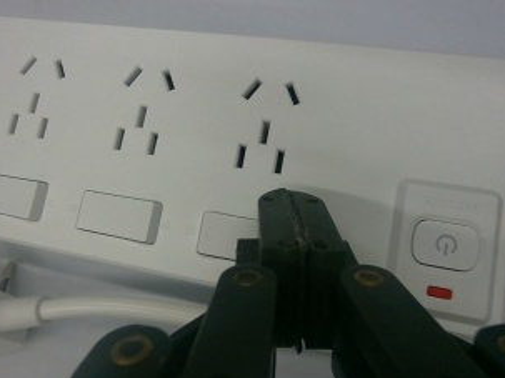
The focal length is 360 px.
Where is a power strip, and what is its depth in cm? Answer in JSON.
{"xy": [110, 137], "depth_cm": 12.7}
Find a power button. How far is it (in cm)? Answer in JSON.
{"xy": [444, 240], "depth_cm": 10.4}
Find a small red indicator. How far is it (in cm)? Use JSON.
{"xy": [437, 292], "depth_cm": 10.2}
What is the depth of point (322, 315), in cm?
7.5
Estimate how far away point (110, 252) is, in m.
0.121
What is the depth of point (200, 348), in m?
0.054
